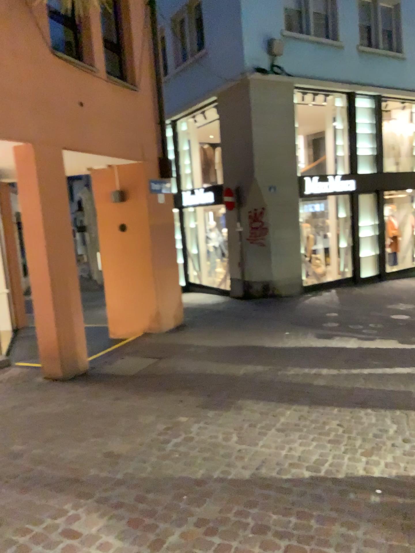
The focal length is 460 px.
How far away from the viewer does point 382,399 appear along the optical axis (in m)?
4.08

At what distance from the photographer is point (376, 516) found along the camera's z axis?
243 cm

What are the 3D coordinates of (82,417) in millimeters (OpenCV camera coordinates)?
(-1067, 1257, 3961)

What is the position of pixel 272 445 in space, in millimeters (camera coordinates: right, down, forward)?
(472, 1254, 3316)

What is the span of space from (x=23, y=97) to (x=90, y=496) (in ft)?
12.6

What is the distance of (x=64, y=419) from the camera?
12.9 feet

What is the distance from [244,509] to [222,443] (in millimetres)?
843

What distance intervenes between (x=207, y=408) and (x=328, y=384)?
1291 mm

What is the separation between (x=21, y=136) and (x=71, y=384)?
102 inches

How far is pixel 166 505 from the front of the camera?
2607 mm

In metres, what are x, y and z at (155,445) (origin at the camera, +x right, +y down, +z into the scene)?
(-0.37, 1.27, 3.37)

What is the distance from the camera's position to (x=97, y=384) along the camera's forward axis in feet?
15.9

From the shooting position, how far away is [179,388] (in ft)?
15.2

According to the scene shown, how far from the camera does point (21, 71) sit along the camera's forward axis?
15.3 feet

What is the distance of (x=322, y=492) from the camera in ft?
8.76

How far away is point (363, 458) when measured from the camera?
3.07 metres
